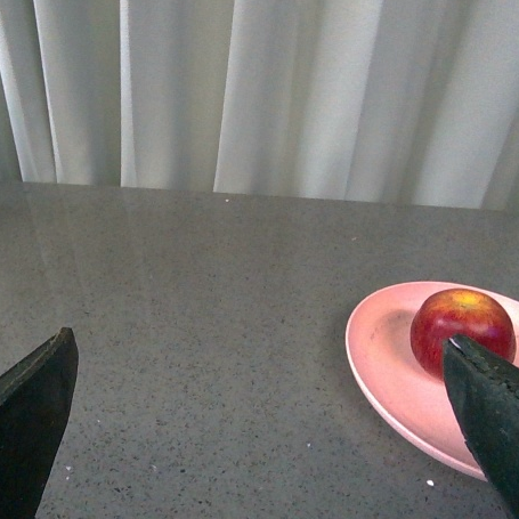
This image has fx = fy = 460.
- Hey, can you tell whether the gripper is left or right of the plate at pixel (408, 398) in this picture?
- left
- is the apple on the right or left of the robot hand in this shot?
- right
- Would the fingertips move past the apple with the gripper advancing 0.1 m?
- no
